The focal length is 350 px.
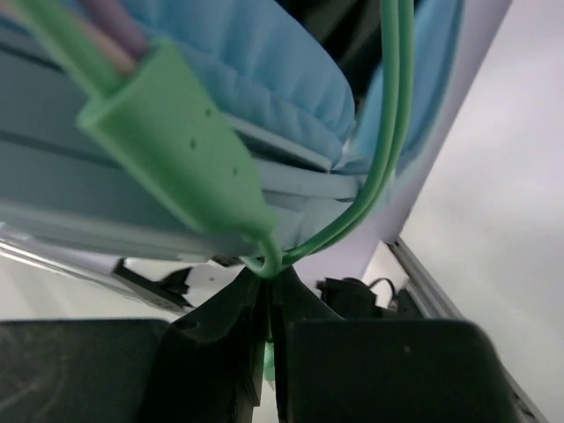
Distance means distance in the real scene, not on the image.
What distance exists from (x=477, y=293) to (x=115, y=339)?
438 mm

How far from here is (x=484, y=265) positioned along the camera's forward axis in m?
0.40

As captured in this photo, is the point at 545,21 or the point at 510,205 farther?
the point at 545,21

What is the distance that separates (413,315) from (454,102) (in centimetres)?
39.5

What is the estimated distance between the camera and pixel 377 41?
16.8 centimetres

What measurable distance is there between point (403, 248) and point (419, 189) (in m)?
0.12

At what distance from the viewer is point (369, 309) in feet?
1.47

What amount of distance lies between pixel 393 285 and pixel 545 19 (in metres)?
0.43

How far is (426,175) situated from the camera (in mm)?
641

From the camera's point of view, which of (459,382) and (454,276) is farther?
(454,276)

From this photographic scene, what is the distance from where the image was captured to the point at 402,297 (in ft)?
1.83

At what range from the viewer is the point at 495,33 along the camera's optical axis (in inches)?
23.23

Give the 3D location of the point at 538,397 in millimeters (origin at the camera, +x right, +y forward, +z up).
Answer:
(205, 278, -147)

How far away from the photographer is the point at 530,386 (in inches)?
11.33

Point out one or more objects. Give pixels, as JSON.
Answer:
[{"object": "blue earcup", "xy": [256, 79]}, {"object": "thin green cable", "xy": [389, 140]}]

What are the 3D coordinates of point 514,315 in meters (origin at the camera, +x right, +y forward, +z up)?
(0.220, 0.329, -0.097)

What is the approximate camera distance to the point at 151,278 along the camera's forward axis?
485 mm

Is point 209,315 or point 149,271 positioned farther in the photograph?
point 149,271
